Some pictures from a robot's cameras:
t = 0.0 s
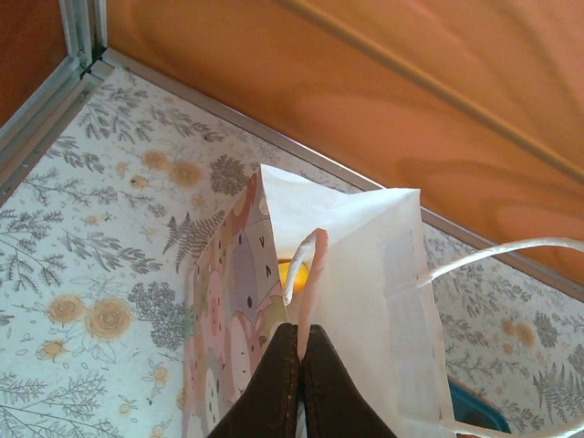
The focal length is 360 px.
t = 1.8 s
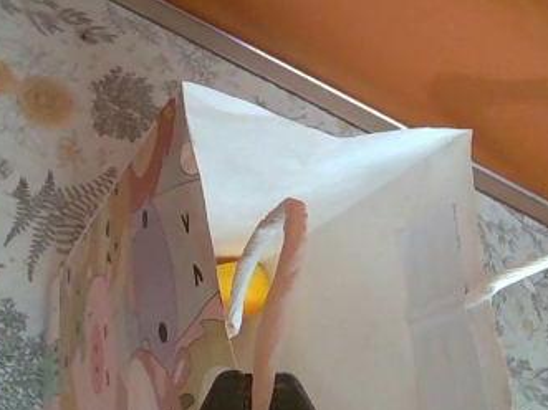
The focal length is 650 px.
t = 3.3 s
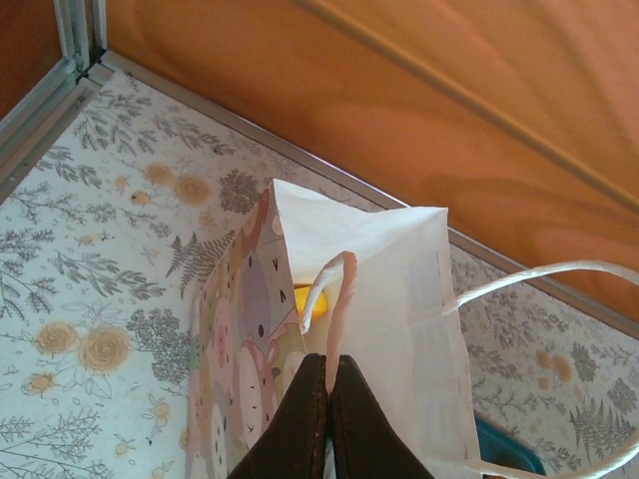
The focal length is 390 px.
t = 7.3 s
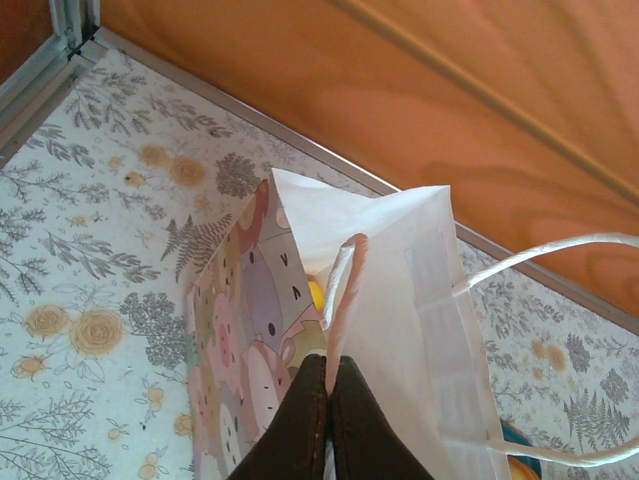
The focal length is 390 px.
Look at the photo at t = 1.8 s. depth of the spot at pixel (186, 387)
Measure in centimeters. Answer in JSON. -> {"result_cm": 17.1}
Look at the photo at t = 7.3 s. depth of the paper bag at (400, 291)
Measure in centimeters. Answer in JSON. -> {"result_cm": 22.6}
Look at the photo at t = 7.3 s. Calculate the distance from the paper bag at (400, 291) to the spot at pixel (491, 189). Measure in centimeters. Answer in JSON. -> {"result_cm": 42.4}
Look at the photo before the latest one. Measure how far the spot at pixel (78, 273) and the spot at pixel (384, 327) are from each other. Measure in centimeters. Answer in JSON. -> {"result_cm": 30.2}
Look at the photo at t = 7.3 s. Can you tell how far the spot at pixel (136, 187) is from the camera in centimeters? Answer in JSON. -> {"result_cm": 41.4}
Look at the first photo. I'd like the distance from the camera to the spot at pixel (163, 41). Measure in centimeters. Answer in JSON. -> {"result_cm": 48.7}
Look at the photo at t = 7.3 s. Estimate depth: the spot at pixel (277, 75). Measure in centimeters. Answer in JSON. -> {"result_cm": 49.8}
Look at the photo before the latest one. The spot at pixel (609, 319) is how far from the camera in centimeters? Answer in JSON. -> {"result_cm": 70.2}
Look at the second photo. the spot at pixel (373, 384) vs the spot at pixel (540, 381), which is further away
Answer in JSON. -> {"result": "spot at pixel (540, 381)"}
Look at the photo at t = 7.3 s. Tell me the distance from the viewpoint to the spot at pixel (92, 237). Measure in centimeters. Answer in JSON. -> {"result_cm": 37.7}
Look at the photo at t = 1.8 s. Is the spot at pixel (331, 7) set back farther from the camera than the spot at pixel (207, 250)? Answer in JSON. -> {"result": true}
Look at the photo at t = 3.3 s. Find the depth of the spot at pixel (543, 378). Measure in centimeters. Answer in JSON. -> {"result_cm": 57.6}
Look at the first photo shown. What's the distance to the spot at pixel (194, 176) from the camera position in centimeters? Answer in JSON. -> {"result_cm": 46.6}
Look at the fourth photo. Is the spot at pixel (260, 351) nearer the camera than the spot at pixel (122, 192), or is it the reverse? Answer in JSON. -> {"result": "spot at pixel (260, 351)"}
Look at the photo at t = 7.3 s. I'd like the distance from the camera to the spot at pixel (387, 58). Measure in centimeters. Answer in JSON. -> {"result_cm": 44.6}
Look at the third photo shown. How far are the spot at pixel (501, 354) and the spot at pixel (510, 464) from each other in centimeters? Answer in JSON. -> {"result_cm": 14.3}
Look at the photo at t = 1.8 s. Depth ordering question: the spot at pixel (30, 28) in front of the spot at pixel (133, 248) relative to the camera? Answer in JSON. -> {"result": false}
